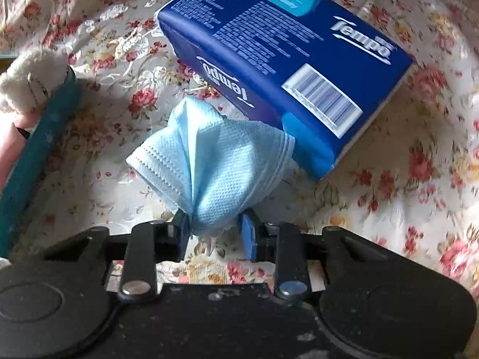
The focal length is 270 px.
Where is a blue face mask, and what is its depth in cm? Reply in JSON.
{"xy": [213, 161], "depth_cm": 12.4}
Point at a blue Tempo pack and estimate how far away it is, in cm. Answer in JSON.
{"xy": [285, 60], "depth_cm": 13.7}
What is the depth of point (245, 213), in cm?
12.2
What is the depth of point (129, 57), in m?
0.236
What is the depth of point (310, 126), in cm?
12.4
